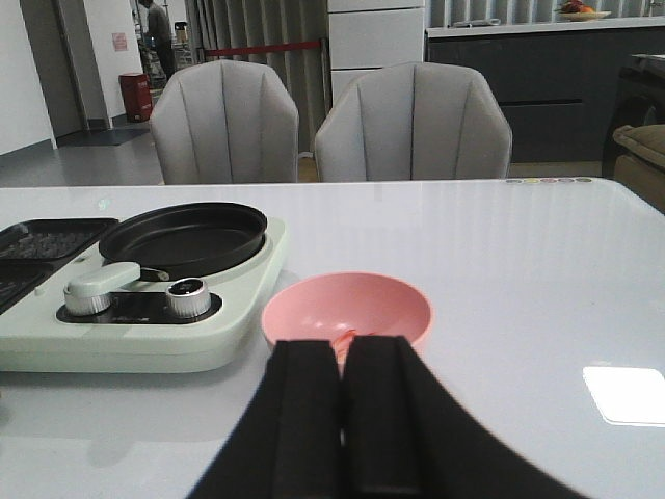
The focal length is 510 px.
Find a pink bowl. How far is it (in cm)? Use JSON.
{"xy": [326, 306], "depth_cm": 44.5}
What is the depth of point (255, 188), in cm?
91.9
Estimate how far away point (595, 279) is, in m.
0.549
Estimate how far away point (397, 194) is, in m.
0.841
